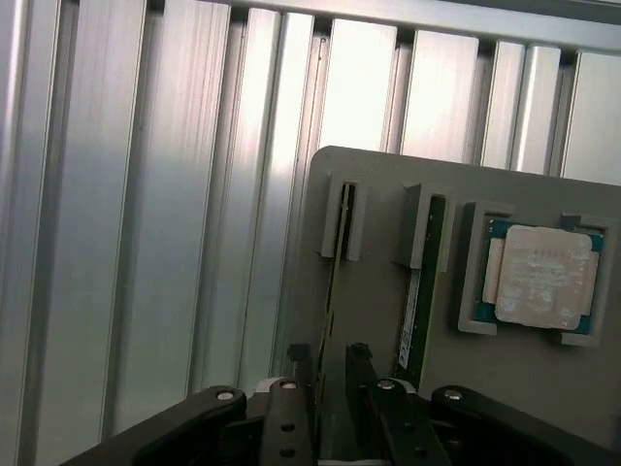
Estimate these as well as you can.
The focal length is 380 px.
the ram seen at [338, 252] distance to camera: 15.5 cm
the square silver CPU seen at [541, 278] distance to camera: 16.5 cm
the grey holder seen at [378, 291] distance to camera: 17.6 cm
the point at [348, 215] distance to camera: 15.8 cm
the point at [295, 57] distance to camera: 18.3 cm
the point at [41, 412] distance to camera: 18.8 cm
